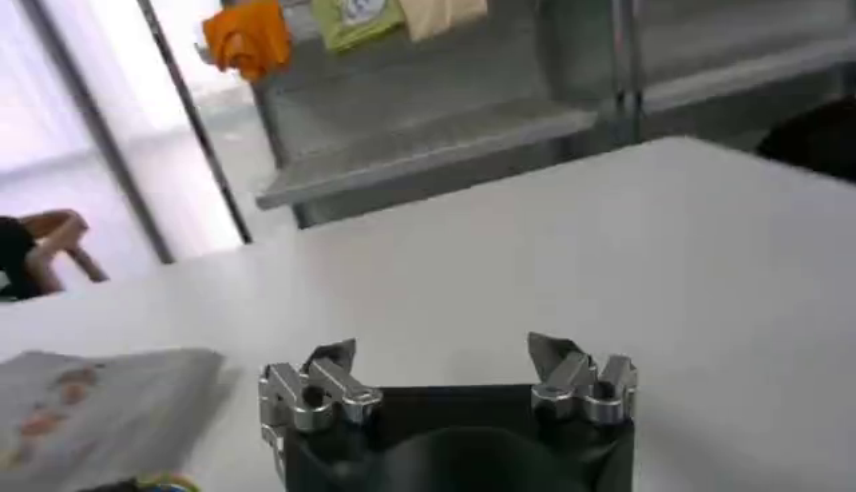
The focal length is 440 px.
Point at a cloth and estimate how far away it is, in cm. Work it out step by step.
Location: (248, 36)
Edges: (213, 56), (286, 27)
Apparent size = sqrt((286 - 213)^2 + (56 - 27)^2) = 79 px
True size ≈ 17.8 cm
Depth = focal length * true size / apparent size = 440 * 17.8 / 79 = 99.1 cm
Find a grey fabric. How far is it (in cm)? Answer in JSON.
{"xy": [126, 432], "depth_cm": 27.7}
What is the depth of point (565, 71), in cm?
138.9
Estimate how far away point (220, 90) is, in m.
1.362
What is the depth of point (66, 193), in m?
1.668
